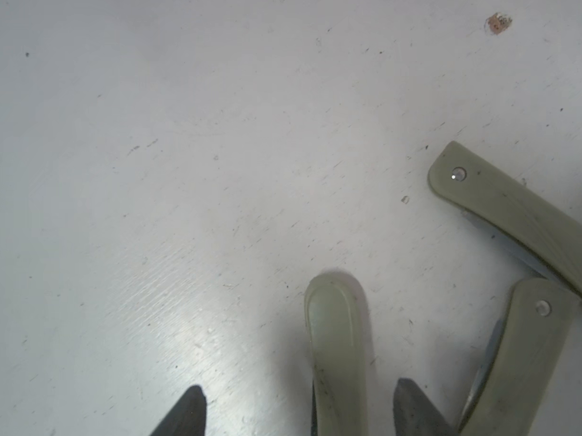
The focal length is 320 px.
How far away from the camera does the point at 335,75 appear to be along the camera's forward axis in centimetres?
16.2

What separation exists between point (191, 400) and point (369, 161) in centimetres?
11.6

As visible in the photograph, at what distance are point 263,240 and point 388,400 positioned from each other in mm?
78

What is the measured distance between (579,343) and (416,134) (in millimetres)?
99

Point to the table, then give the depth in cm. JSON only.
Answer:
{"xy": [96, 121], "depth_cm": 16.2}

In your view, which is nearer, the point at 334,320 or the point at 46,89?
the point at 334,320

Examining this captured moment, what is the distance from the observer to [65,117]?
0.538 ft

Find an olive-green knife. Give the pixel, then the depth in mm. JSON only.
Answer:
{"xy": [336, 367], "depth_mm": 128}

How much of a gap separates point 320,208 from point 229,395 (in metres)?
0.084

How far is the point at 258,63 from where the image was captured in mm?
165

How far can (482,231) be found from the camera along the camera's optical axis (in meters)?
0.142

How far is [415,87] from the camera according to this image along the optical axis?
0.158 m

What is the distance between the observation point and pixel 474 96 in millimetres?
156

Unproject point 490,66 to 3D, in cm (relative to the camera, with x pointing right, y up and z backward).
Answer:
(9.4, 6.7, -15.9)

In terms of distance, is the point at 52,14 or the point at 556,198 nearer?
the point at 556,198

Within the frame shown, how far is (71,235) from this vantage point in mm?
150

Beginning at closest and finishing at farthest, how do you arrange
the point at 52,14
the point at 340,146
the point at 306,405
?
1. the point at 306,405
2. the point at 340,146
3. the point at 52,14

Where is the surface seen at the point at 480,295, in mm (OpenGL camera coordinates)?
(76, -29, -137)

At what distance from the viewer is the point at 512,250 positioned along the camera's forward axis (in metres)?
0.139
